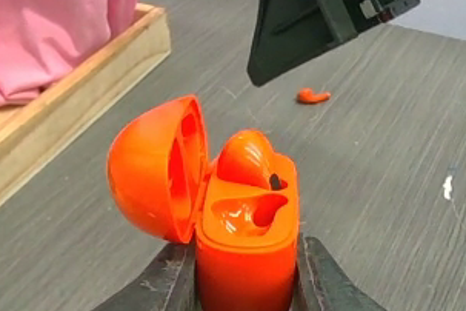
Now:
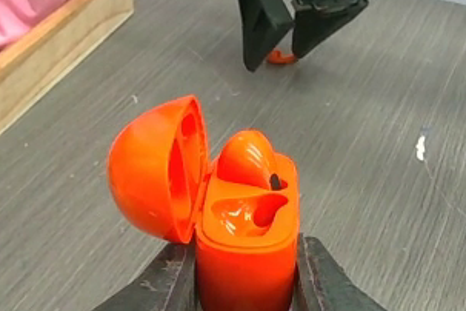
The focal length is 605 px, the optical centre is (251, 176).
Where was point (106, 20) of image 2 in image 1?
[145, 60]
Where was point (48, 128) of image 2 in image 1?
[88, 162]
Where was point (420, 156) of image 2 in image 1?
[447, 195]
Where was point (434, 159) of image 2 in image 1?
[461, 198]
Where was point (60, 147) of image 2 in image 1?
[99, 180]
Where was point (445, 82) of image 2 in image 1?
out of view
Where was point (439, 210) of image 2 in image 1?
[465, 248]
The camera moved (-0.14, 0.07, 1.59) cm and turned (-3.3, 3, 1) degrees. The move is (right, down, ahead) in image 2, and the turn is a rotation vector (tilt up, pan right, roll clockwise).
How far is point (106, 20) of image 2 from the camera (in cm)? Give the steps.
Match in image 1: (145, 60)
Lens distortion: small
Corrected for the turn = (145, 60) rotated by (3.3, -3, -1) degrees = (108, 24)
Disparity in y = 24 - 20 = 4 px, too small to triangulate
Depth ≈ 60.3 cm
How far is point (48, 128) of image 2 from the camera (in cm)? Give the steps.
Match in image 1: (88, 162)
Lens distortion: small
Corrected for the turn = (88, 162) rotated by (3.3, -3, -1) degrees = (52, 130)
Disparity in x = 52 - 48 = 4 px, too small to triangulate
Depth ≈ 49.7 cm
